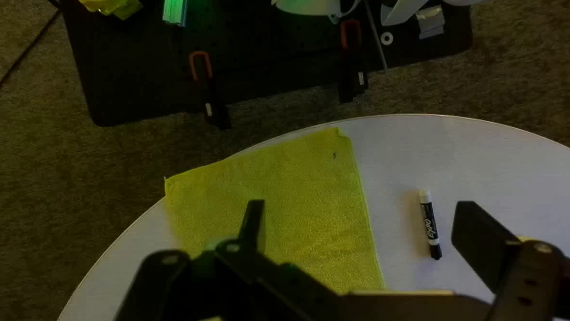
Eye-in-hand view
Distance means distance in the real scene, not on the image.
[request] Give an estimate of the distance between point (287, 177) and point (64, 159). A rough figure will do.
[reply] 111 cm.
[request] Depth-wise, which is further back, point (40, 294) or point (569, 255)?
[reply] Point (40, 294).
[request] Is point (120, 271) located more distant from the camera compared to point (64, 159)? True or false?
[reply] False.
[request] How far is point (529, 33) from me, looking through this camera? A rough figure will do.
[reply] 122 cm.
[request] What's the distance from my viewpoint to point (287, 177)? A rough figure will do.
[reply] 58 cm.
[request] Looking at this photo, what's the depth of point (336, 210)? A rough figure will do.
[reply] 59 cm.
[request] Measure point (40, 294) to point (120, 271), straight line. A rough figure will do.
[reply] 108 cm.
